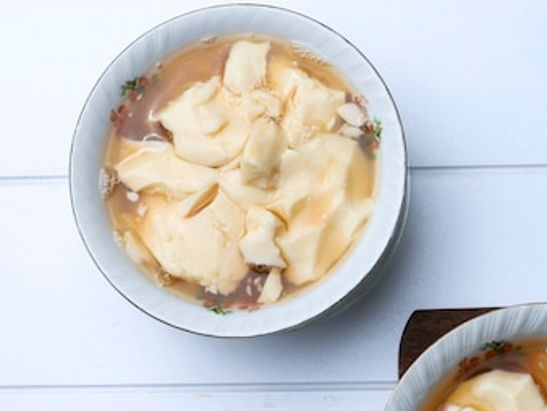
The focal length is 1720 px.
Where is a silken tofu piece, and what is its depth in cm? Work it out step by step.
Location: (321, 204)
Endpoints: (303, 283), (337, 136)
Size in the image = √((337 − 303)² + (283 − 136)²) = 151 px
Physical size ≈ 6.3 cm
Depth = focal length × physical size ÷ size in the image = 1720 × 6.3 ÷ 151 = 71.8 cm
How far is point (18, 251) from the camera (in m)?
0.768
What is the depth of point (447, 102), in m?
0.758
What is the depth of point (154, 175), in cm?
72.7
